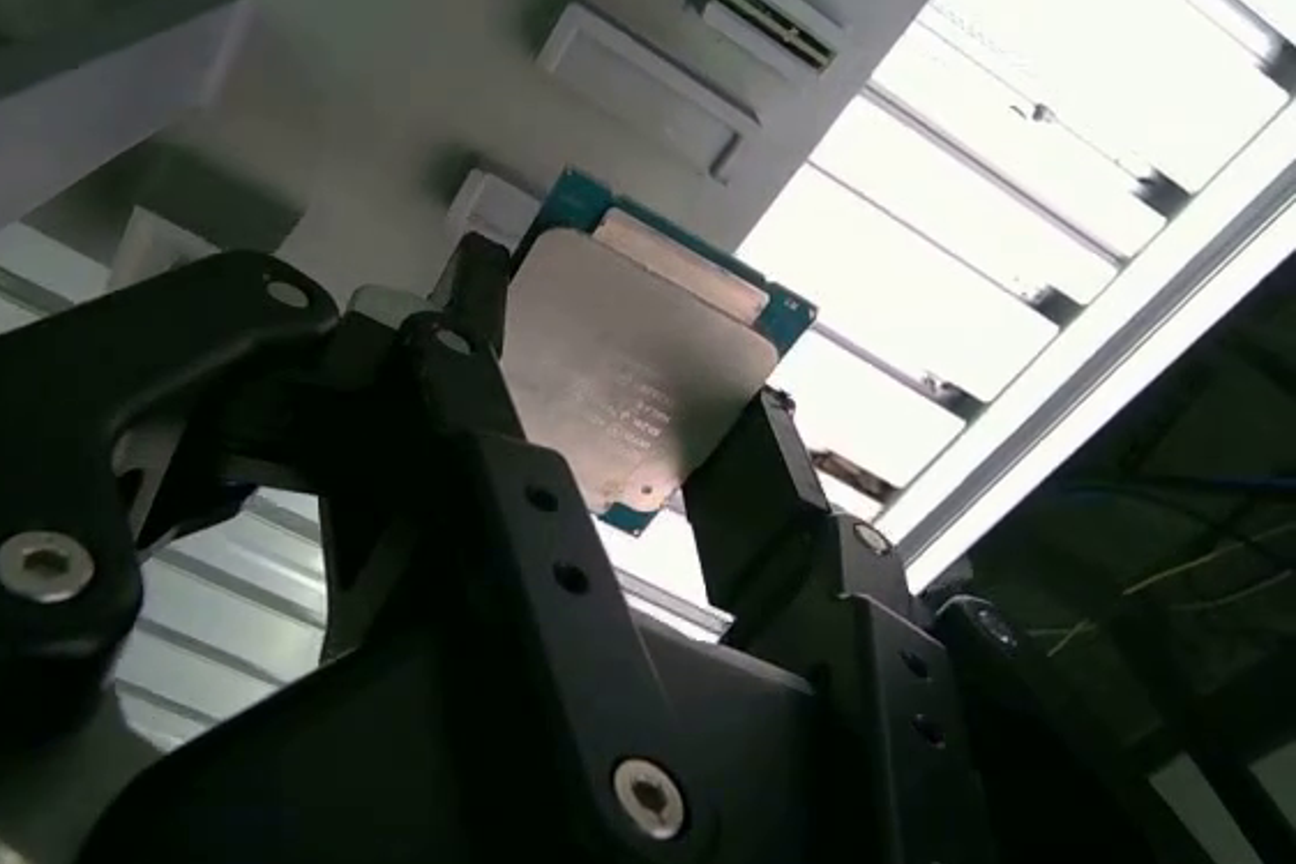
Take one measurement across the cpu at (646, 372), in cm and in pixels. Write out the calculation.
True size ≈ 4.2 cm
Edges: (509, 281), (728, 427)
Size in the image = √((728 - 509)² + (427 - 281)²) = 263 px
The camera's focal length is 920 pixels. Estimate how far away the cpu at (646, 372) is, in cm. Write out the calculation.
Distance = focal length · true size / size in the image = 920 · 4.2 / 263 = 14.7 cm
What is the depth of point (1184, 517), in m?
1.28
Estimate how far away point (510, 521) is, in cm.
8.0
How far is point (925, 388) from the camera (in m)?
0.28
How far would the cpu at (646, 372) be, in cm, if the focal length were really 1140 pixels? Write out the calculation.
Distance = focal length · true size / size in the image = 1140 · 4.2 / 263 = 18.2 cm
